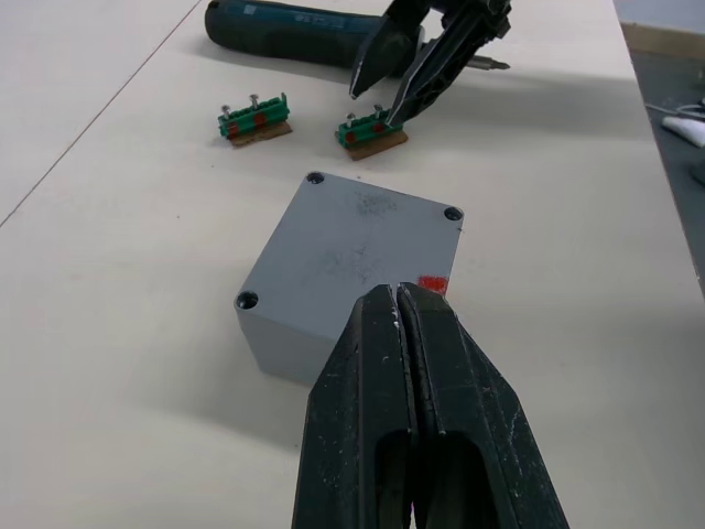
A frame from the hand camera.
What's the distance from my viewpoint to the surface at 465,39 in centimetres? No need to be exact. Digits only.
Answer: 26
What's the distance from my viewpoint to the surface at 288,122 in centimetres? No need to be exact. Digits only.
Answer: 31
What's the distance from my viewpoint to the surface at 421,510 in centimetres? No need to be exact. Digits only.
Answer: 6
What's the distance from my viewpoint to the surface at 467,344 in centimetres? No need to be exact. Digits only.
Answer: 7
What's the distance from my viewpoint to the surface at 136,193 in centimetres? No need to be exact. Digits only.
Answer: 26
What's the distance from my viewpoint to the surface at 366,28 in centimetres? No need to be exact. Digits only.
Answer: 31
